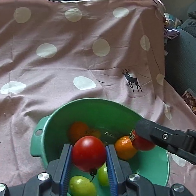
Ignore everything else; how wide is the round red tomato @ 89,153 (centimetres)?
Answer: Approximately 2.7 centimetres
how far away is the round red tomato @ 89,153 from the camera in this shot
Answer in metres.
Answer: Approximately 0.106 metres
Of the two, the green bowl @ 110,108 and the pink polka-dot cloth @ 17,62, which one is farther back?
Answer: The pink polka-dot cloth
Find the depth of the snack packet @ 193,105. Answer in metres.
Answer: Approximately 0.507 metres
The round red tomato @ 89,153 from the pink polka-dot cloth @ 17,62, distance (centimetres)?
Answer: Approximately 39.3 centimetres
